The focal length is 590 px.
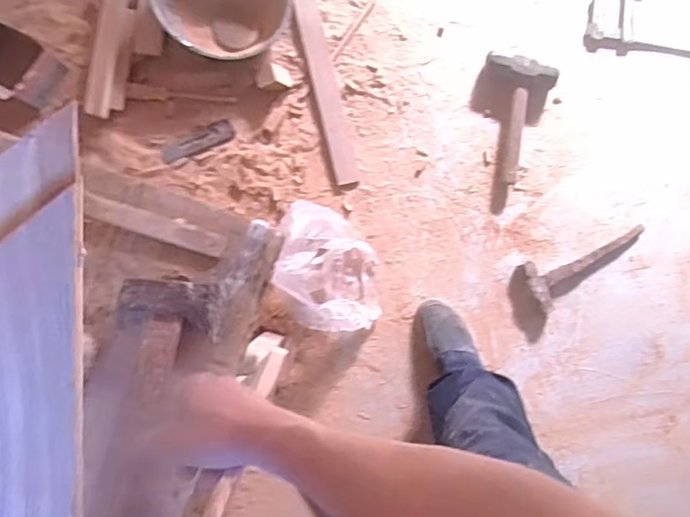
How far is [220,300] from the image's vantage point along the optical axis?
0.60 meters

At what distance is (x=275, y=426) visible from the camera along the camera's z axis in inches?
16.94

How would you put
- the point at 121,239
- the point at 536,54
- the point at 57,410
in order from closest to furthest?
the point at 57,410, the point at 121,239, the point at 536,54

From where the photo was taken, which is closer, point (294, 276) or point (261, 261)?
point (261, 261)

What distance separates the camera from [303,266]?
1.21 meters

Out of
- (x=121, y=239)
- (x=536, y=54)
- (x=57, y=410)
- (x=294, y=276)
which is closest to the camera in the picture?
(x=57, y=410)

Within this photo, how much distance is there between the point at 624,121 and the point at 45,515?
1387 mm

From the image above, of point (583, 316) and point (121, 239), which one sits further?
point (583, 316)

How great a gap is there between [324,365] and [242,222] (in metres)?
0.73

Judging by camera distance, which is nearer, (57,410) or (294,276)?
(57,410)

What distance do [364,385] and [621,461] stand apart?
2.068 feet

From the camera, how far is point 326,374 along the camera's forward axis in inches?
51.55

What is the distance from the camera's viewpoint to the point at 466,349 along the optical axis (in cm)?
123.1

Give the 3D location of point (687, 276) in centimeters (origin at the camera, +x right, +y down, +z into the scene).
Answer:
(82.5, 4.3, 130.2)

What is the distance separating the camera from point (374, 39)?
1.34 meters

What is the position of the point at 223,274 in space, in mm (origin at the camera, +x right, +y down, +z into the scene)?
(-117, 16, 612)

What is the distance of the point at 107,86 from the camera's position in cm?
129.0

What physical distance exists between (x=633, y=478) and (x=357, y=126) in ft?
3.38

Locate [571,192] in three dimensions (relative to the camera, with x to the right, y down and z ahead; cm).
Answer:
(53.5, -15.7, 132.1)

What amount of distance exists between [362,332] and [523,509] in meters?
0.98

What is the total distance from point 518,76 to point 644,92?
0.34 m

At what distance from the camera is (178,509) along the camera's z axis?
0.61 meters

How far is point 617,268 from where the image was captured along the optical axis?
1.31 metres
